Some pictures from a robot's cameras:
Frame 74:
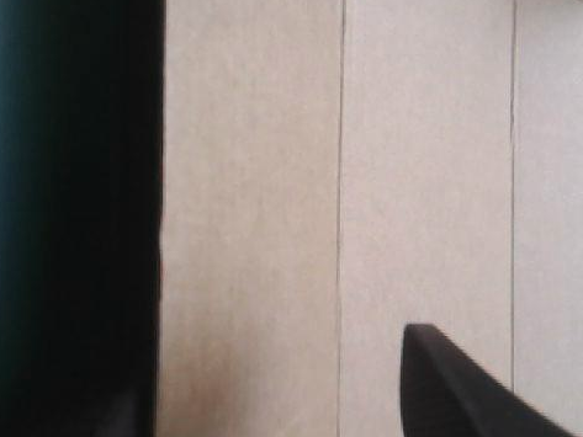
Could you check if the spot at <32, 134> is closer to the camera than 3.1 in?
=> no
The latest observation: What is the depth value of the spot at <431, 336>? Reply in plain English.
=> The range from the camera to the spot at <431, 336> is 4.3 in.
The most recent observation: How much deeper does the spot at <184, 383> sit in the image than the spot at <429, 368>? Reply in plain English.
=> Relative to the spot at <429, 368>, the spot at <184, 383> is further back by 0.9 in.
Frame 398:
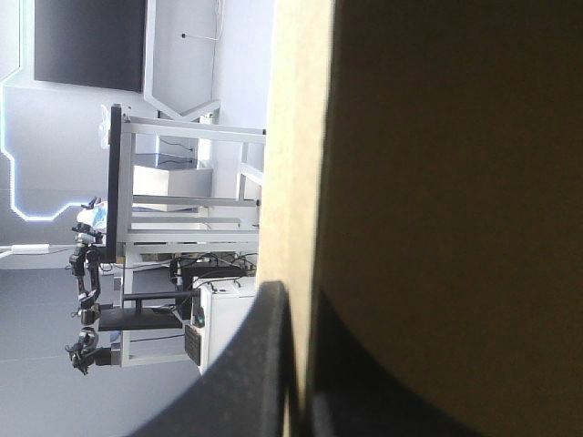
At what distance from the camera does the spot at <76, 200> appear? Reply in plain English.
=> The z-distance from the camera to the spot at <76, 200> is 173.0 in.
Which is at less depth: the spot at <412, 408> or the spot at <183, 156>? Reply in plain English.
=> Between the spot at <412, 408> and the spot at <183, 156>, the lens is nearest to the spot at <412, 408>.
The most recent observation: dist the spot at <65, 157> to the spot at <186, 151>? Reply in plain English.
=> The Euclidean distance from the spot at <65, 157> to the spot at <186, 151> measures 48.5 in.
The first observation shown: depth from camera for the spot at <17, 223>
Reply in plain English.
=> The photo places the spot at <17, 223> at a depth of 3.9 in.
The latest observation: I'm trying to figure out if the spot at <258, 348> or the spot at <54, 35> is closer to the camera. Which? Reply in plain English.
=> Measured from the camera, the closer of the spot at <258, 348> and the spot at <54, 35> is the spot at <258, 348>.
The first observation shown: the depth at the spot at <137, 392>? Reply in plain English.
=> The estimated depth of the spot at <137, 392> from the camera is 3.7 in.
